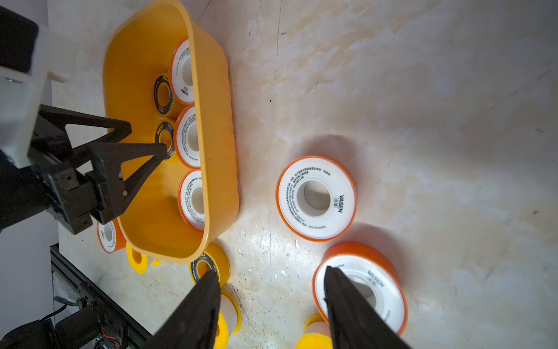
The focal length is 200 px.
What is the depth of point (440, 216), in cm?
15.2
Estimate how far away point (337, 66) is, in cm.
18.0
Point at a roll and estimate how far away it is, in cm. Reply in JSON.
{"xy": [316, 189], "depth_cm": 19.4}
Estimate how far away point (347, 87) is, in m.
0.177
